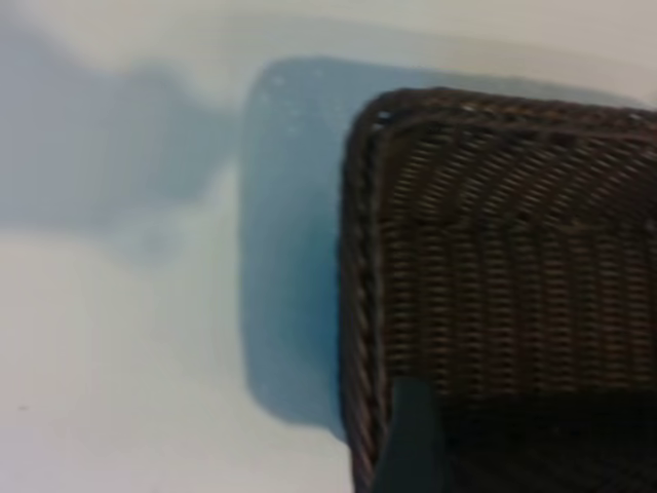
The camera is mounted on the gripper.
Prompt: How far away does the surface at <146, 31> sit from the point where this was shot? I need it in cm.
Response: It's 32.0 centimetres away.

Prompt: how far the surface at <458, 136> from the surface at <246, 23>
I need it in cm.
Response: My estimate is 16.6 centimetres.

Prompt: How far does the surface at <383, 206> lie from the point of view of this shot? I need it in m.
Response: That's 0.320 metres.

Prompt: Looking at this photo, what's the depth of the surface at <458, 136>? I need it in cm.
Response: Maybe 26.7 centimetres.

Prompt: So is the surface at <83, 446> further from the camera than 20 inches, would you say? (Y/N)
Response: N.

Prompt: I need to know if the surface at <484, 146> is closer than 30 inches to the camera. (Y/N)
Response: Y.

